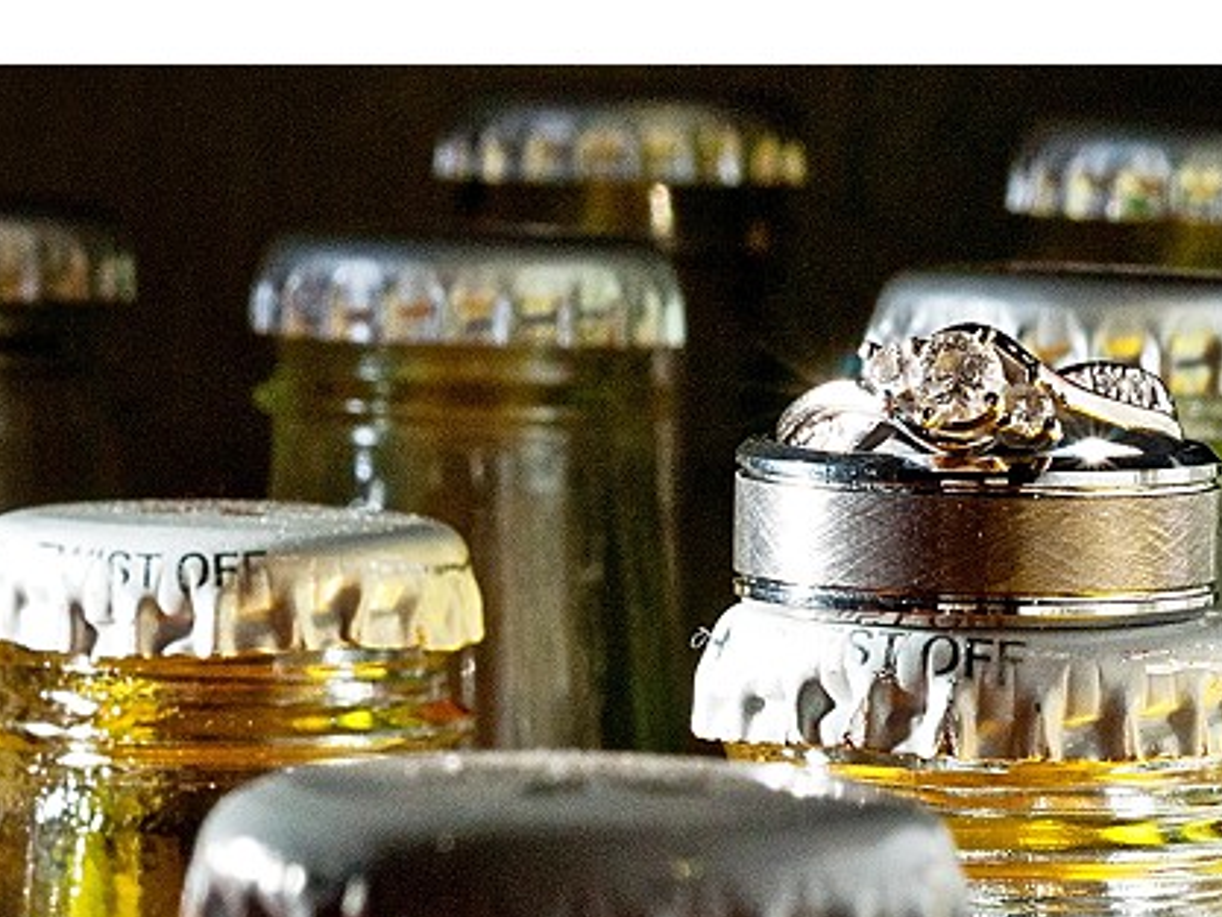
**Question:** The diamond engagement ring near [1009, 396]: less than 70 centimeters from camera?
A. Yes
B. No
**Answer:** A.

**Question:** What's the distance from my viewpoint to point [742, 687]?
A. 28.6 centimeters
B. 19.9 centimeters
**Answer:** A.

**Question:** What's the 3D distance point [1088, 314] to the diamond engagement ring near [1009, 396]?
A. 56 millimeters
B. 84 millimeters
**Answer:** B.

